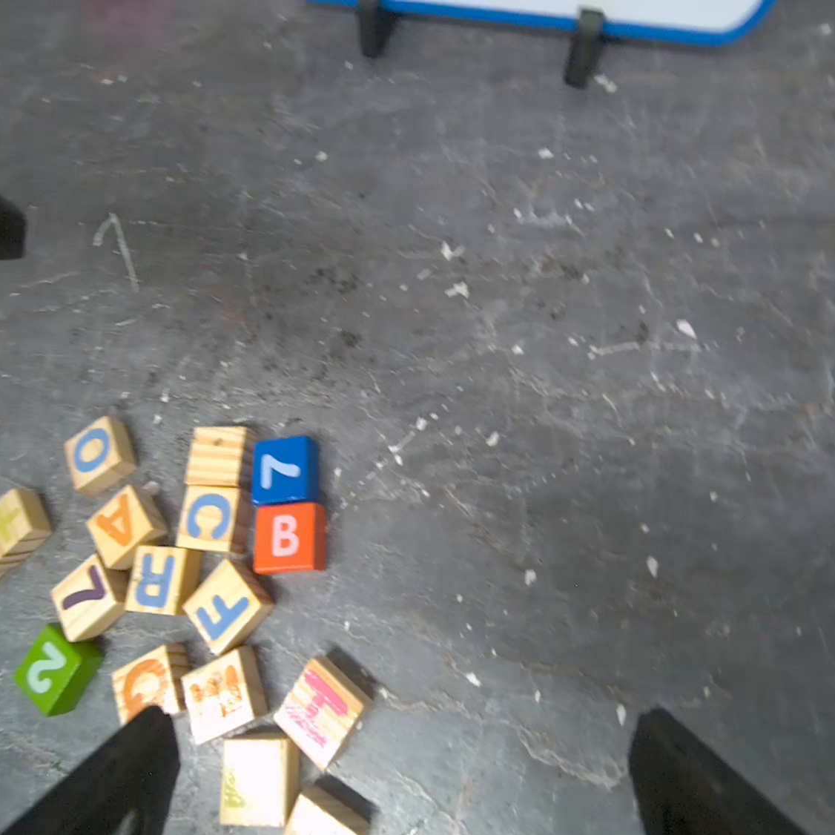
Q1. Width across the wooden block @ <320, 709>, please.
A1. 0.031m.

